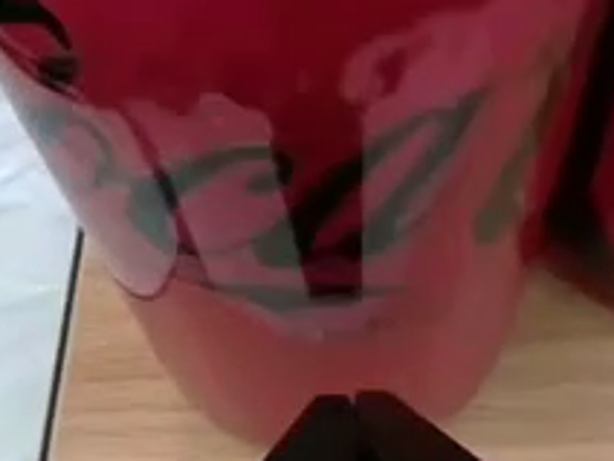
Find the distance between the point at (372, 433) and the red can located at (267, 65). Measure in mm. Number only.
38
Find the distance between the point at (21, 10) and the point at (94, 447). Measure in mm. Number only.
102
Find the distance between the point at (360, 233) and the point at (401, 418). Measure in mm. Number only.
19
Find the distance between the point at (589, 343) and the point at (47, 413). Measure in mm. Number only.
120
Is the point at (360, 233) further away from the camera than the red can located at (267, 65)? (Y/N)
Y
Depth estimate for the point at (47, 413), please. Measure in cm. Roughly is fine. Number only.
21
